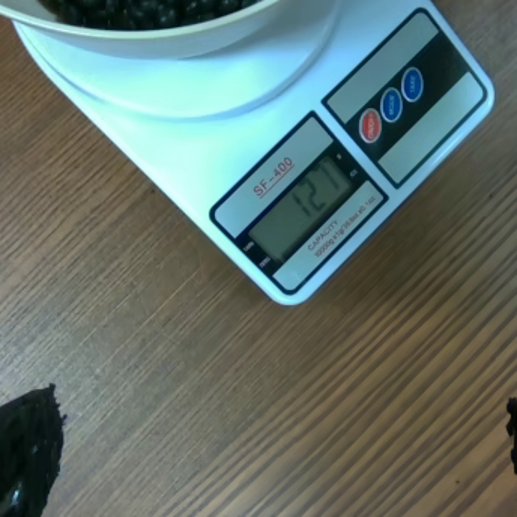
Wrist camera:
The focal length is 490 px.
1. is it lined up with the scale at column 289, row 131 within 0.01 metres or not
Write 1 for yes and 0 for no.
0
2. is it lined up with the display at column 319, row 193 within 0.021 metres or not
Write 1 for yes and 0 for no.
1
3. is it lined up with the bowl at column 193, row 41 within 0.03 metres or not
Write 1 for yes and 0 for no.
0
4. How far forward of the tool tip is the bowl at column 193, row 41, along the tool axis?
8.6 centimetres
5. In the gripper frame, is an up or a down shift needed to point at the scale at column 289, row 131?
up
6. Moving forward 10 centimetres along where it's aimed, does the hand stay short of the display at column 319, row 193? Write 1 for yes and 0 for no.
1
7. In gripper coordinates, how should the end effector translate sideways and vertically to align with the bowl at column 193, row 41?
left: 3.1 centimetres; up: 6.4 centimetres
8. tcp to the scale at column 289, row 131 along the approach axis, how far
15.1 centimetres
